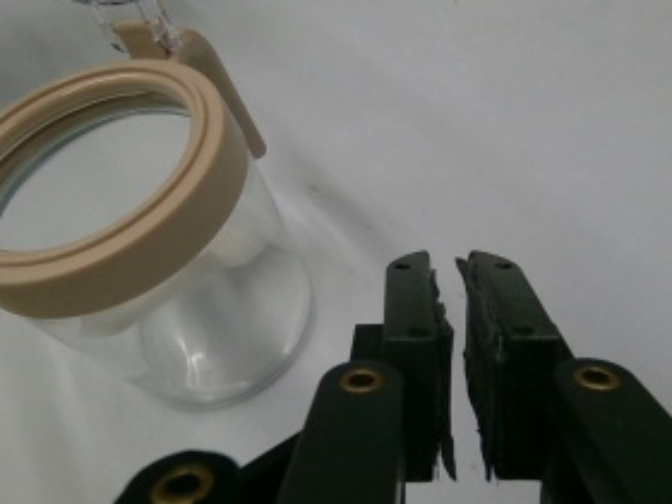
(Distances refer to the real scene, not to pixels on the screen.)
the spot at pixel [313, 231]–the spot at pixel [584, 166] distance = 12 cm
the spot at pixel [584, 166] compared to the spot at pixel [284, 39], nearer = The spot at pixel [584, 166]
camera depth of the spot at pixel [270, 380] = 20 cm
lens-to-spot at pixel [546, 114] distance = 24 cm
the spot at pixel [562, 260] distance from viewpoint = 19 cm
